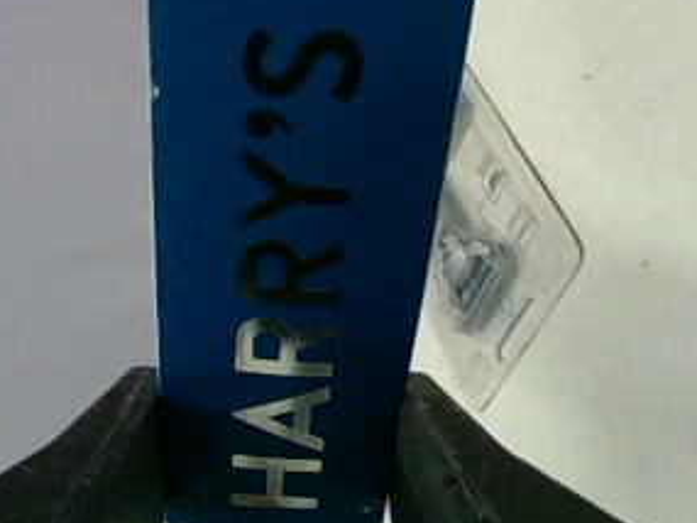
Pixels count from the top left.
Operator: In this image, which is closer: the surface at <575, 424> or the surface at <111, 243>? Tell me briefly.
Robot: It's the surface at <575, 424>.
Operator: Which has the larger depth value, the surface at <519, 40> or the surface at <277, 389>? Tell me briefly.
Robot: The farther one is the surface at <519, 40>.
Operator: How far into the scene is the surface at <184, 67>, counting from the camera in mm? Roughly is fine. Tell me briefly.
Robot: It's roughly 101 millimeters from the lens.
